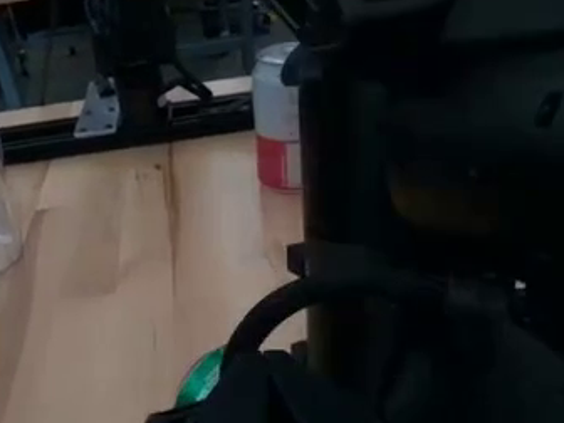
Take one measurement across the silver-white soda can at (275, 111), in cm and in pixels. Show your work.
Actual size ~ 12.5 cm
Edges: (273, 46), (279, 189)
Size in pixels = sqrt((279 - 273)**2 + (189 - 46)**2) = 143 px
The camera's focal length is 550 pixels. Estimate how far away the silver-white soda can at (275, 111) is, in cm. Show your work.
Distance from the camera = focal length * actual size / size in pixels = 550 * 12.5 / 143 = 48.1 cm
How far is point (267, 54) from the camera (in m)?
0.469
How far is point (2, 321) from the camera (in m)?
0.425
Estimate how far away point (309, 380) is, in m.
0.089
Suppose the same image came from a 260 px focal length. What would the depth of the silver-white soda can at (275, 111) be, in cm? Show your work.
Distance from the camera = focal length * actual size / size in pixels = 260 * 12.5 / 143 = 22.7 cm
